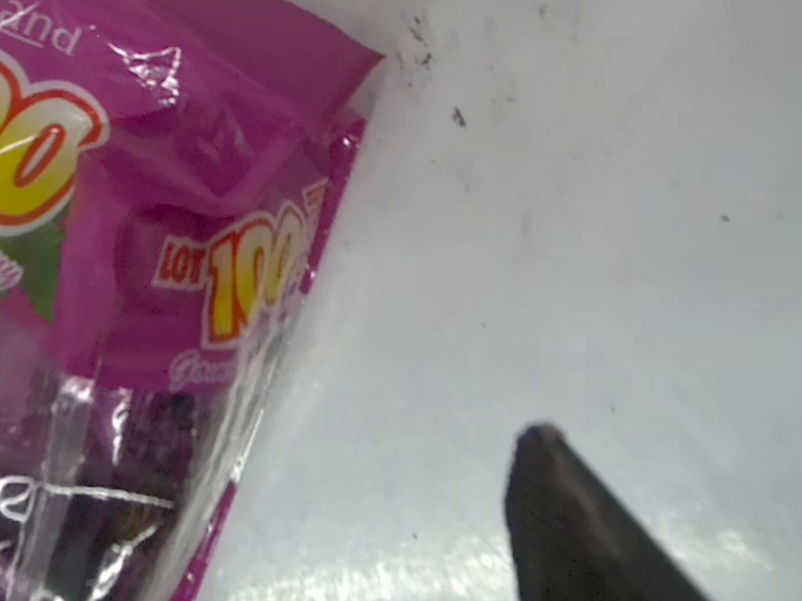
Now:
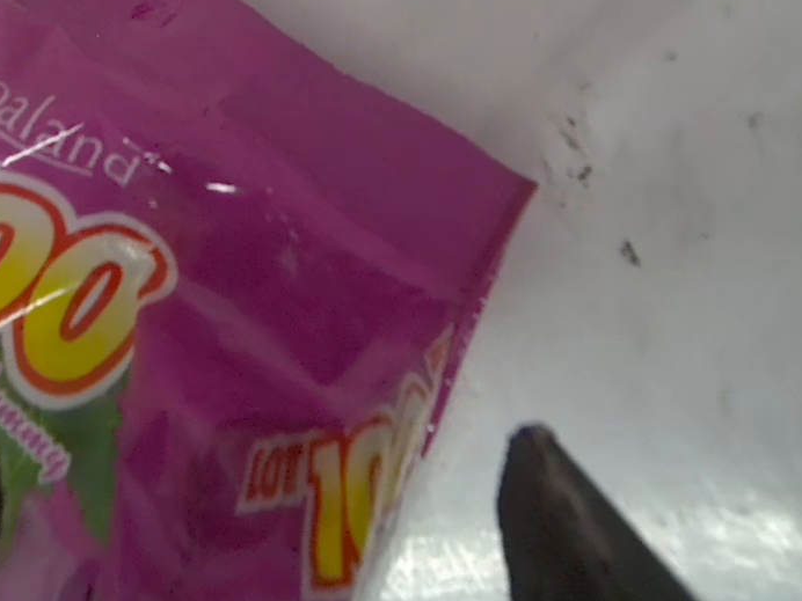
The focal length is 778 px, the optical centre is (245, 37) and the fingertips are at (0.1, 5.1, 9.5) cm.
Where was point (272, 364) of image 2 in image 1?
[182, 183]
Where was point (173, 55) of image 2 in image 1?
out of view
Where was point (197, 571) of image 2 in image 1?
[120, 327]
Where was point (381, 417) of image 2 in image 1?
[263, 220]
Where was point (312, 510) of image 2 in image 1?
[210, 290]
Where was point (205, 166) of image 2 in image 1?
[131, 38]
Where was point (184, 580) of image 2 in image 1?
[110, 334]
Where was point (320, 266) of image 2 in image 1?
[218, 108]
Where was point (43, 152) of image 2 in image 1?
[5, 27]
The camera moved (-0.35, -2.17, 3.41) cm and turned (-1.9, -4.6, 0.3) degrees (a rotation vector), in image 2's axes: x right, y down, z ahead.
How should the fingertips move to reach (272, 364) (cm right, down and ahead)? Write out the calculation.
Match in image 1: (182, 183)
Lens distortion: small
Without the rotation = (182, 183) rotated by (1.9, 4.6, -0.3) degrees = (245, 156)
Parallax in y = 156 - 364 = -208 px
Pixels from centre = 156 - 37 = 119 px
Depth = (focal length × move down - pixels from centre × move ahead) / parallax = (778 × (-2.17) - 119 × 3.41) / (-208) = (-1688.26 - 405.79) / (-208) = -2094.05 / (-208) = 10.1 cm
Right of the camera ≈ 0.4 cm
Down from the camera ≈ 4.0 cm
Offset = (right, down, depth) - fingertips = (0.4, 4.0, 10.1) - (0.1, 5.1, 9.5) = (0.3, -1.1, 0.6) cm
Between the fingers? maybe
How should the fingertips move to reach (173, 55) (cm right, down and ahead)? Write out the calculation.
Match in image 1: out of view, so can't triangulate
Estimated depth ≈ 12.1 cm
Right of the camera = (x - centre x) × depth / focal length = (173 - 245) × 12.1 / 778 = -1.1 cm
Down from the camera = (y - centre y) × depth / focal length = (55 - 37) × 12.1 / 778 = 0.3 cm
Offset = (right, down, depth) - fingertips = (-1.1, 0.3, 12.1) - (0.1, 5.1, 9.5) = (-1.2, -4.8, 2.6) cm
Between the fingers? no
